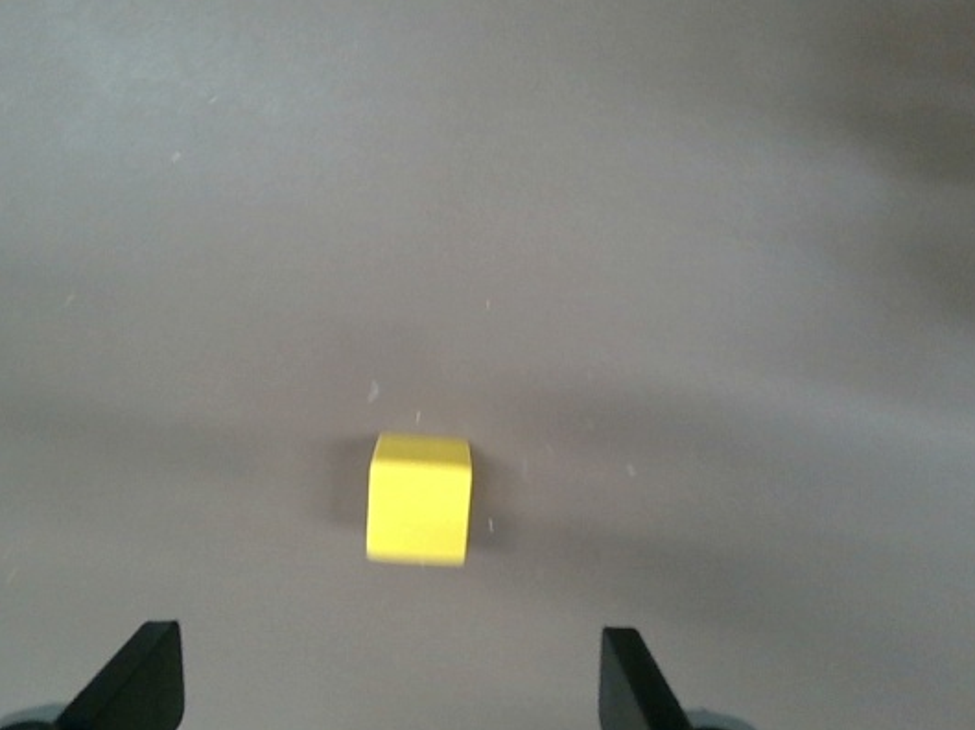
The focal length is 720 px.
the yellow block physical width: 5.0 centimeters
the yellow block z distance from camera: 34.9 centimeters
